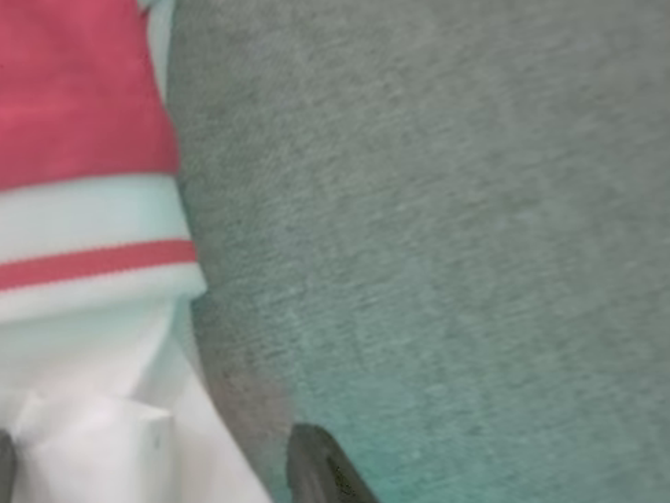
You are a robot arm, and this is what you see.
Q1. Identify whichever of pixel x=147, y=252 and pixel x=607, y=188 lies farther from the camera.
A: pixel x=607, y=188
B: pixel x=147, y=252
A1. A

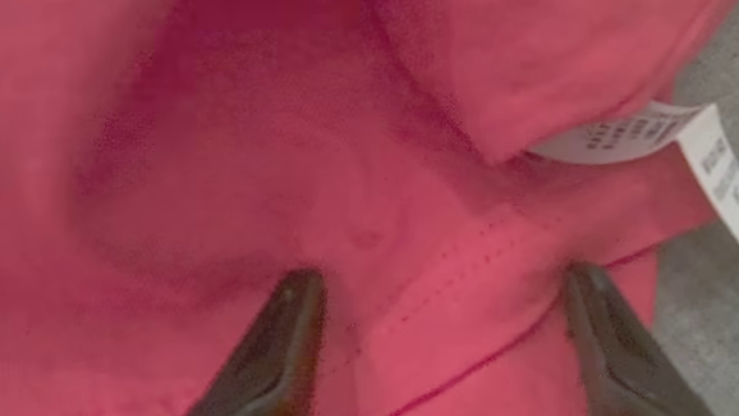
Q2. Identify whichever of pixel x=683, y=401 and pixel x=437, y=60 lies farther from the camera.
A: pixel x=437, y=60
B: pixel x=683, y=401
A2. A

